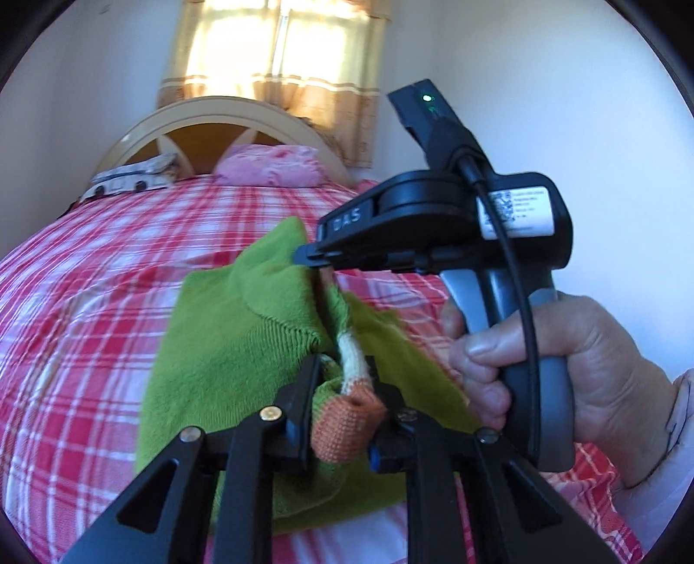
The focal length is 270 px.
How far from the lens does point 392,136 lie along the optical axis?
163.2cm

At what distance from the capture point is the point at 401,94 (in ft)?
0.417

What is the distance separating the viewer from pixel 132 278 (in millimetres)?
344

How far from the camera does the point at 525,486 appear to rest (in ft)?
0.148

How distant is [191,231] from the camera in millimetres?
555

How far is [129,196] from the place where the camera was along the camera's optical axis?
89.6 cm

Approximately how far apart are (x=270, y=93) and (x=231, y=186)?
0.787 m

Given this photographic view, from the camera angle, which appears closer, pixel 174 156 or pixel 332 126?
pixel 174 156

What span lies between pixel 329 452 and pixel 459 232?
93 millimetres

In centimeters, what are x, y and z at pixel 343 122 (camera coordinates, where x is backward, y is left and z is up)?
(-150.7, -2.4, 115.8)

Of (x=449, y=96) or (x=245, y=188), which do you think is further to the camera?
(x=449, y=96)

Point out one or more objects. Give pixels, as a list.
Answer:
- orange band (347,421)
- small green knitted garment (234,347)

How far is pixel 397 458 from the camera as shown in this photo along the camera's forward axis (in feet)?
0.205

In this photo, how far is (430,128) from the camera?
0.117 metres

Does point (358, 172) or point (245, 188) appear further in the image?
point (358, 172)

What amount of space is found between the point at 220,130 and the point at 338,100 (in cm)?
78.2

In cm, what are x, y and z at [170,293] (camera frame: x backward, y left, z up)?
(-33.5, 24.8, 0.5)

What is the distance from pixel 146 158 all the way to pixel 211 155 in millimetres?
449
